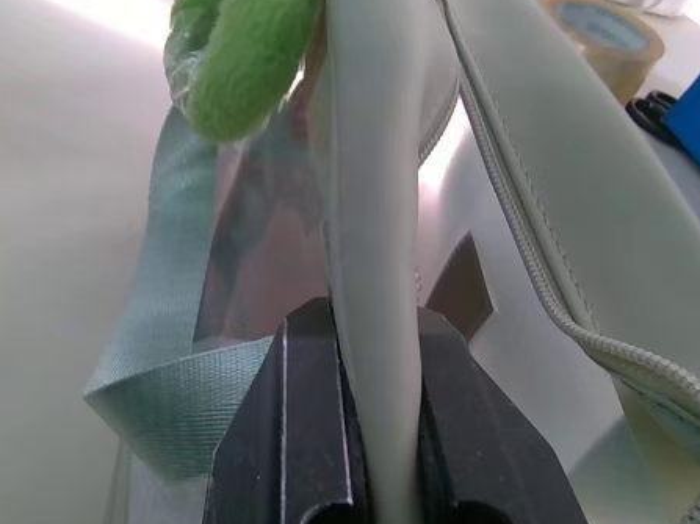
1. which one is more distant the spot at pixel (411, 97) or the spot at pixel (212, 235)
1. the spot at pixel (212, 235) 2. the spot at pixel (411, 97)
1. the spot at pixel (212, 235)
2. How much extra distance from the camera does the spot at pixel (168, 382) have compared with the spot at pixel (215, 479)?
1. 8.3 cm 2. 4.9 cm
2. 4.9 cm
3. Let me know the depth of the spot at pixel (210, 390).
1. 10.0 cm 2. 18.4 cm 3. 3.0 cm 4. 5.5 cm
1. 10.0 cm
